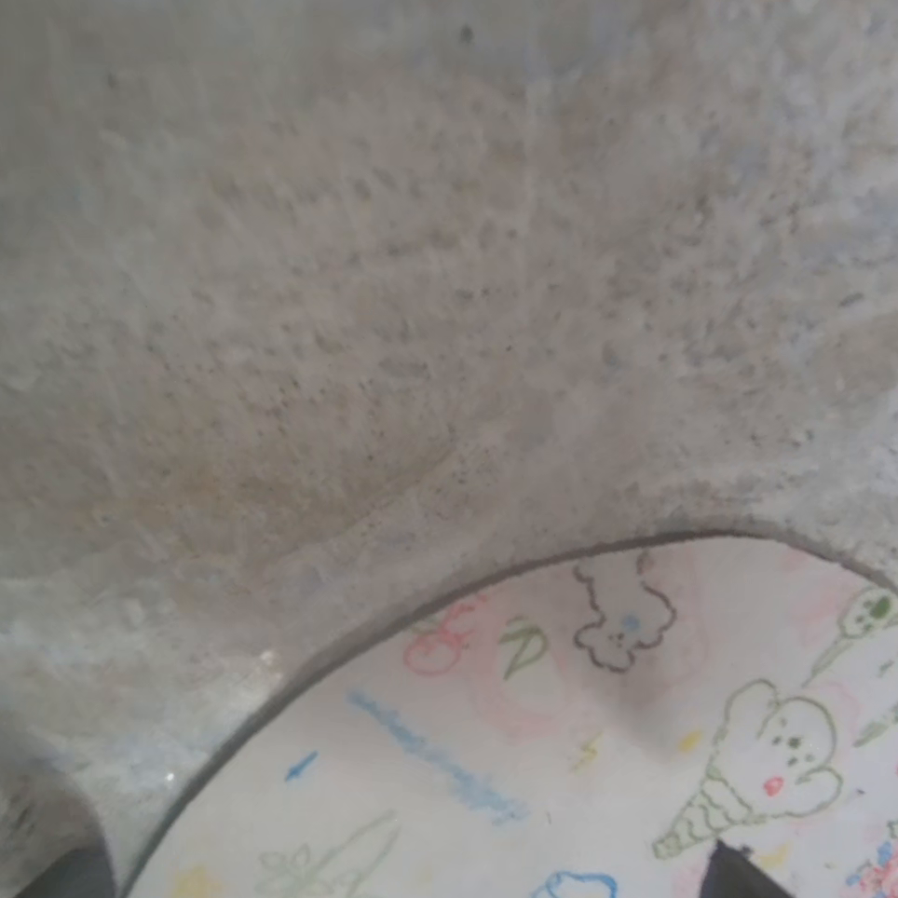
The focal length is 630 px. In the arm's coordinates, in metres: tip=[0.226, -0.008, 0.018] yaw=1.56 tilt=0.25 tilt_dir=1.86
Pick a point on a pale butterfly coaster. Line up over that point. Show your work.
Pale butterfly coaster: at (428, 872)
Where the gripper would land: (402, 806)
Offset right in the image ≈ 0.004 m
Offset up in the image ≈ -0.016 m
Image right, in the arm's axes = (cos(yaw), sin(yaw)) = (cos(1.56), sin(1.56)) = (0.011, 1.000)
Image up, in the arm's axes = (-sin(yaw), cos(yaw)) = (-1.000, 0.011)
Move = offset right × image right + offset up × image up = 0.004 × (0.011, 1.000) + (-0.016) × (-1.000, 0.011) = (0.016, 0.004) m
Goal = tip + move = (0.226, -0.008) + (0.016, 0.004) = (0.242, -0.004) m
Distance to move = √(0.016² + 0.004²) = 0.016 m
Lined up before the move (within 0.02 m)? 0.016 < 0.02, so yes
